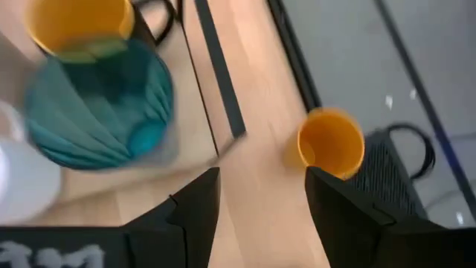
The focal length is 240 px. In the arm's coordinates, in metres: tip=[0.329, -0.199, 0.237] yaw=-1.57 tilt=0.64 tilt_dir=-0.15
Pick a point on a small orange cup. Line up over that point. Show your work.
Small orange cup: at (331, 144)
Going straight down, the gripper lands at: (226, 194)
Gap right in the picture ≈ 0.134 m
Gap up in the picture ≈ 0.065 m
Picture right, in the arm's axes = (cos(yaw), sin(yaw)) = (cos(-1.57), sin(-1.57)) = (0.001, -1.000)
Picture up, in the arm's axes = (-sin(yaw), cos(yaw)) = (1.000, 0.001)
Move = gap right * picture right + gap up * picture up = 0.134 * (0.001, -1.000) + 0.065 * (1.000, 0.001) = (0.065, -0.134) m
New position = tip + move = (0.329, -0.199) + (0.065, -0.134) = (0.394, -0.333) m
Length of the move = sqrt(0.065^2 + (-0.134)^2) = 0.149 m
Lined up before the move (within 0.02 m)? 0.149 >= 0.02, so no
